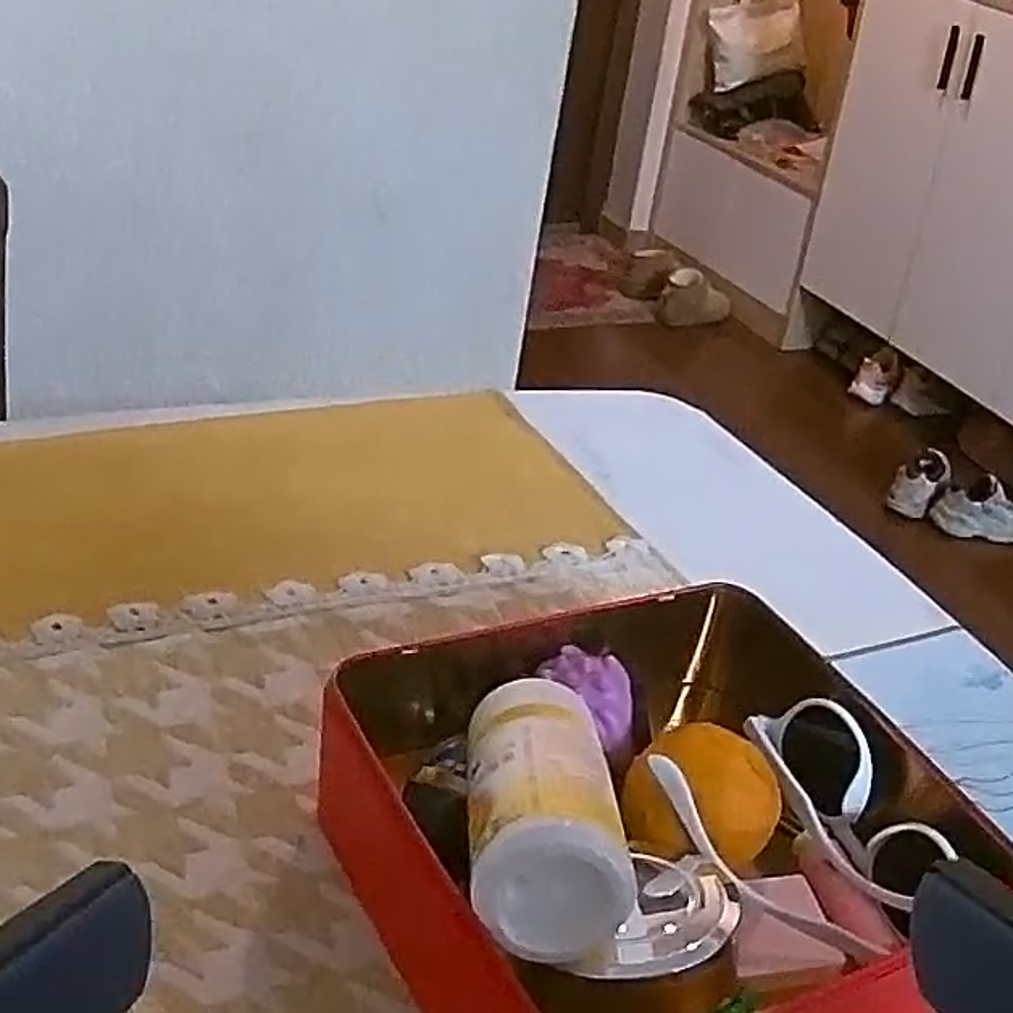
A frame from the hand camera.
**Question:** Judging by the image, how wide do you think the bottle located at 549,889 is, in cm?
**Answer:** 4.1 cm

